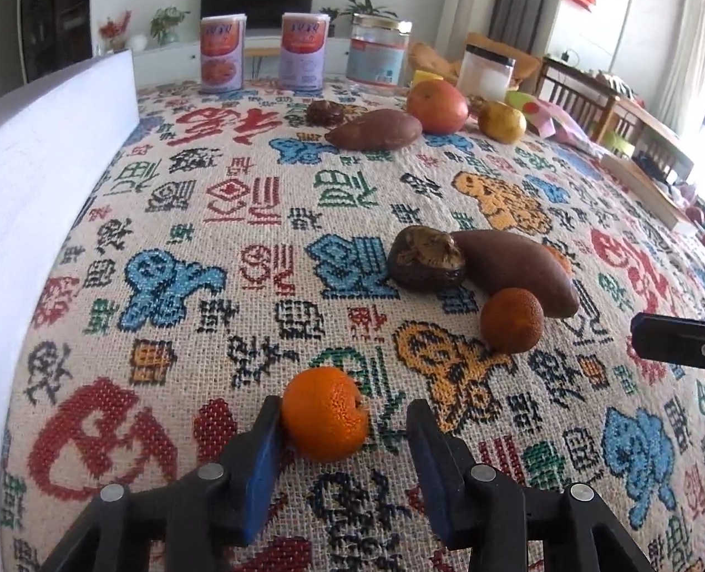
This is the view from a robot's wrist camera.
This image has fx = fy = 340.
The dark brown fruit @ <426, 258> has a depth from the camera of 0.165 m.
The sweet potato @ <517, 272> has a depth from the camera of 0.161 m.
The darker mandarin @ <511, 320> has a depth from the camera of 0.144 m.
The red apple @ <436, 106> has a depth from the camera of 0.320 m.
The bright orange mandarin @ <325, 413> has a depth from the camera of 0.100 m.
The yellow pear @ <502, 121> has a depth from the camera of 0.374 m.
